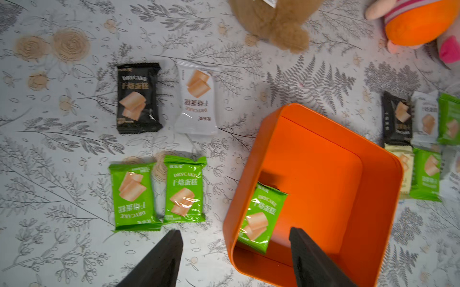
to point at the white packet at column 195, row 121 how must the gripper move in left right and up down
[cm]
left 4.8 centimetres, then up 1.9 centimetres
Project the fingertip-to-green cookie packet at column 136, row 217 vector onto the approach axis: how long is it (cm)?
around 7.2 centimetres
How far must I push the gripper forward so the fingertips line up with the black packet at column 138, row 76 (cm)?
around 14.8 centimetres
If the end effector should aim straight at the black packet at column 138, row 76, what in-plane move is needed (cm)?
left 11.5 centimetres, then up 6.9 centimetres
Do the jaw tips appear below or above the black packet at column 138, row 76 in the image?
below
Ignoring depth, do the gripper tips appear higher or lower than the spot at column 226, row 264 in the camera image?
higher
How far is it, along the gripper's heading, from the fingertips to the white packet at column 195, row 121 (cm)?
around 13.7 centimetres
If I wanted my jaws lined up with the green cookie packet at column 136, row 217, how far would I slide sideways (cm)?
left 11.4 centimetres
